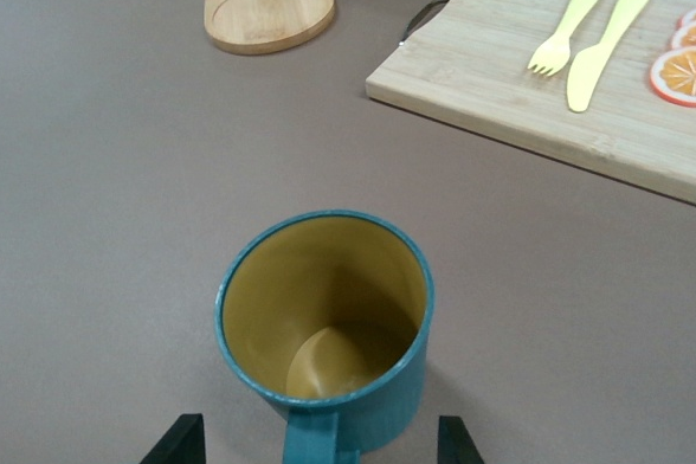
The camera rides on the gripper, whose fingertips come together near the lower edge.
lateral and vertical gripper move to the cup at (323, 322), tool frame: 0.5 cm to the left / 2.5 cm up.
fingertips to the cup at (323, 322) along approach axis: 10.4 cm.
